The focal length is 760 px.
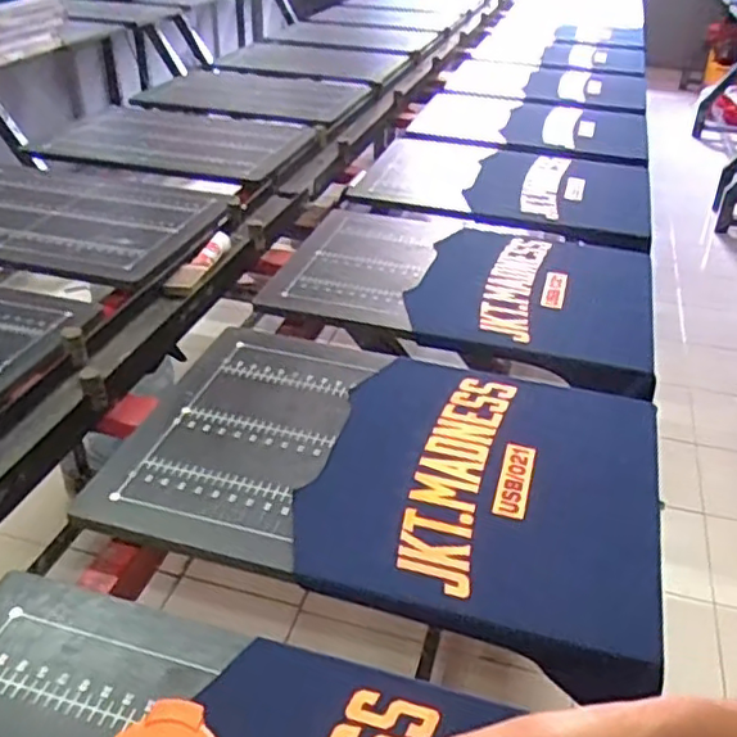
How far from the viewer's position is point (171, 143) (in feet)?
6.506

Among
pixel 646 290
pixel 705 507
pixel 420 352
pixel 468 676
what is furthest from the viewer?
pixel 705 507

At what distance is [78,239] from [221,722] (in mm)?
1025

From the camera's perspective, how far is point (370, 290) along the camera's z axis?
1.267 metres

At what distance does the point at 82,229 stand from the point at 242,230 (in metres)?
0.320

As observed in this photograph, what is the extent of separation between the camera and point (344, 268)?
1318mm

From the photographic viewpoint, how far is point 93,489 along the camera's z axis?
0.823m

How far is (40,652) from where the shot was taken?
655mm

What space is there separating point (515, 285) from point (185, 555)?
767 millimetres

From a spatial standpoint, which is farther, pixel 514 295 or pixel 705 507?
pixel 705 507

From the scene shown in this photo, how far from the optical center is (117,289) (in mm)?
1265

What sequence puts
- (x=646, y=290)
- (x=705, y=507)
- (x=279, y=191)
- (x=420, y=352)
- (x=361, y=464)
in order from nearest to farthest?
1. (x=361, y=464)
2. (x=420, y=352)
3. (x=646, y=290)
4. (x=279, y=191)
5. (x=705, y=507)

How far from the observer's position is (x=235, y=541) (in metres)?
0.772

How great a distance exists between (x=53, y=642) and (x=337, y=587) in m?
0.257

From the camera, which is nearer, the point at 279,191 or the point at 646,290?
the point at 646,290

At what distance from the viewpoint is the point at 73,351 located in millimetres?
997

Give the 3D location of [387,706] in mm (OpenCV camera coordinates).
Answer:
(15, 278, 621)

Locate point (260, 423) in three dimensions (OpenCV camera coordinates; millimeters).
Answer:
(-135, 68, 939)

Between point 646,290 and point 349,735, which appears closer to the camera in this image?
point 349,735

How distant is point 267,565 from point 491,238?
3.068 feet

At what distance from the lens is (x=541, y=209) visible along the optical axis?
64.66 inches

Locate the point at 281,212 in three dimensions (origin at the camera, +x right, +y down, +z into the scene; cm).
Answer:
(-19.6, -35.3, 171.2)

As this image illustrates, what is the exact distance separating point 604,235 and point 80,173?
1180mm
